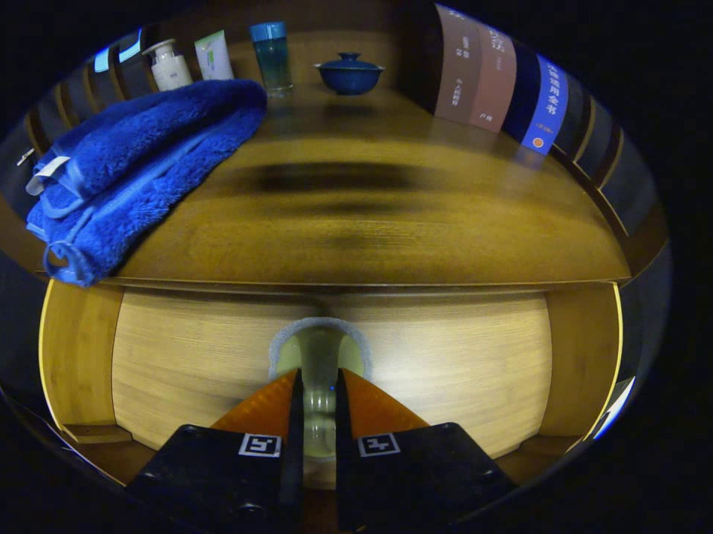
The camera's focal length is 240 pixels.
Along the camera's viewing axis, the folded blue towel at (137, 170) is 76 millimeters out.
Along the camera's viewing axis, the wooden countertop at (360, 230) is 97 millimeters out.
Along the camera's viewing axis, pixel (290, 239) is 92 millimeters out.
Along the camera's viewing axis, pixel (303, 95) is 197 millimeters out.
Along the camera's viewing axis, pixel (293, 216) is 99 millimeters out.
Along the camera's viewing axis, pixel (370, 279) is 85 millimeters out.
